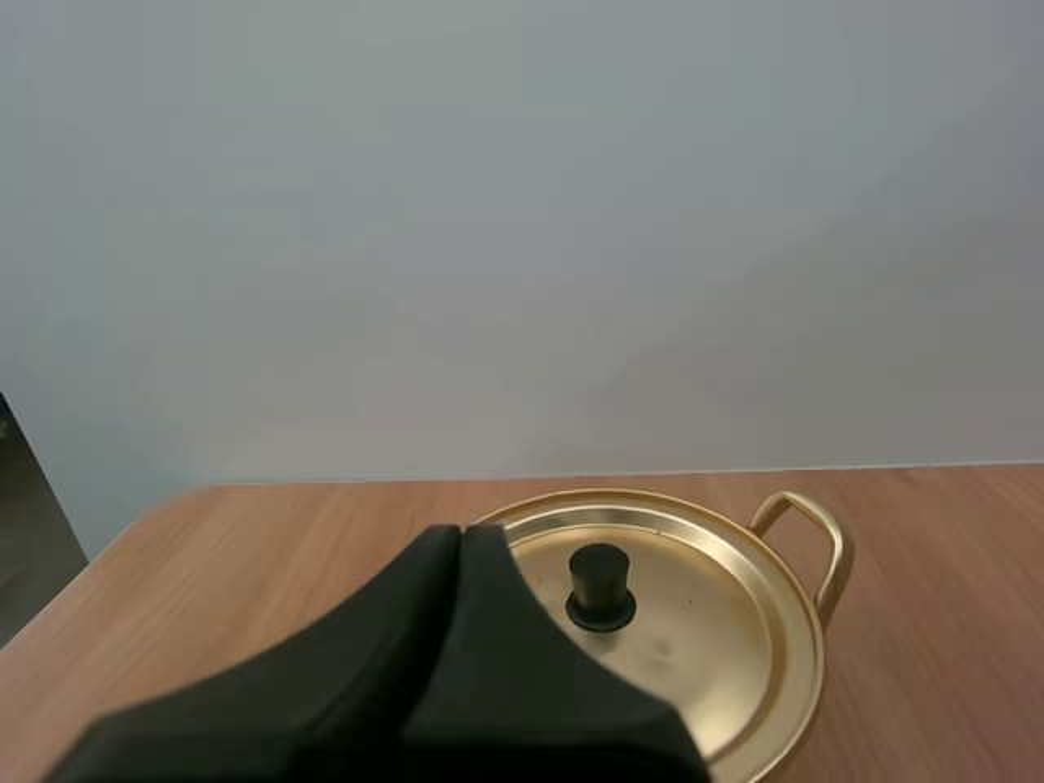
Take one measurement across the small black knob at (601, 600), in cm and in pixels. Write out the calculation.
Actual span ~ 3.2 cm
Opposite edges: (601, 544), (601, 632)
Span in the image = 632 - 544 = 88 px
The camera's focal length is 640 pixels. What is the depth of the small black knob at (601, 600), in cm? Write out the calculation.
Depth = focal length * actual span / span in the image = 640 * 3.2 / 88 = 23.3 cm
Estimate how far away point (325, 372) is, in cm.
44.5
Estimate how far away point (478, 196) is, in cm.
38.2
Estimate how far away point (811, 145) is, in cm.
35.5
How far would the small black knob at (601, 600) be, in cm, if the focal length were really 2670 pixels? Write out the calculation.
Depth = focal length * actual span / span in the image = 2670 * 3.2 / 88 = 97.1 cm
